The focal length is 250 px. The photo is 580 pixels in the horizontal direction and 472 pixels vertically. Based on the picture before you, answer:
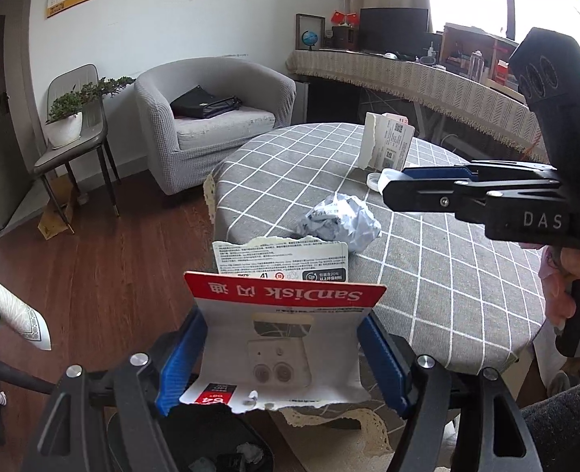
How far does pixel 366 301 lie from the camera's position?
0.304ft

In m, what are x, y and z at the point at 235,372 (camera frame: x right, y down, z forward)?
(-0.024, 0.061, 0.099)

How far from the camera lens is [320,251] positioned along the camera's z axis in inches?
5.27

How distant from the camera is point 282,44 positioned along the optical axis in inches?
53.59

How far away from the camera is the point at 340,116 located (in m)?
1.647

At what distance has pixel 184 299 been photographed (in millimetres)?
742

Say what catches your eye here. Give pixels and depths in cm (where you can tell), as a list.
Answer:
- crumpled paper ball [340, 223]: 17.1 cm
- grey armchair [226, 127]: 97.8 cm
- potted plant [68, 122]
- black bin [219, 459]

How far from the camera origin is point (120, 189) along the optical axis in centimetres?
124.8

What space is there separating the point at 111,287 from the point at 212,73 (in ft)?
4.024

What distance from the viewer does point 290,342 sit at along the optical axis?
110 mm

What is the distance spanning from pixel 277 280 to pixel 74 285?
1.100m

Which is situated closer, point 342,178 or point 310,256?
point 310,256

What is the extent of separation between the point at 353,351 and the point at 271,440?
21.74 inches

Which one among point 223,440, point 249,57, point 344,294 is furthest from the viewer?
point 249,57

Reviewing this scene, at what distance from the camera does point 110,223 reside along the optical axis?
1.015 meters

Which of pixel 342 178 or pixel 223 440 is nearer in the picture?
pixel 342 178

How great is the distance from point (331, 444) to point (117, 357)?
65.1 cm

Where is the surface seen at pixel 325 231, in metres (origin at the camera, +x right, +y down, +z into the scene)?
(0.026, -0.003, 0.180)
